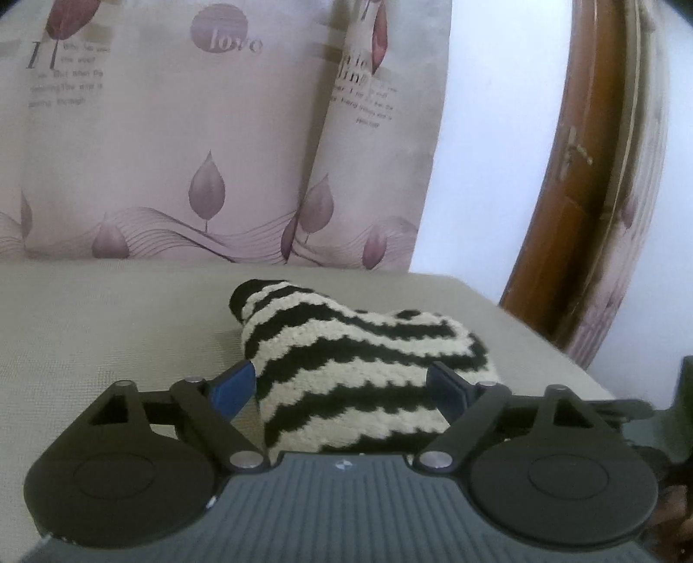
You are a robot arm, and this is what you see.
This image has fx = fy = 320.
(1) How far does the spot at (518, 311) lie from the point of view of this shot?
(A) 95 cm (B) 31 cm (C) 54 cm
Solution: A
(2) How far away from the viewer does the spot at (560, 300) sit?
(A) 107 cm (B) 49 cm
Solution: A
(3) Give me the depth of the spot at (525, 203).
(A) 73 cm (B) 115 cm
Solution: A
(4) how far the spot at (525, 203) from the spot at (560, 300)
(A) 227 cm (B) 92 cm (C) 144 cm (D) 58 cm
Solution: D
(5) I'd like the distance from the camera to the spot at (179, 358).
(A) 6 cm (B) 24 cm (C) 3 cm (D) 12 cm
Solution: B
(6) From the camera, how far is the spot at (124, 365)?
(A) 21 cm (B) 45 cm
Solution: A
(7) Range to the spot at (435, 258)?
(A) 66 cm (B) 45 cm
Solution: A
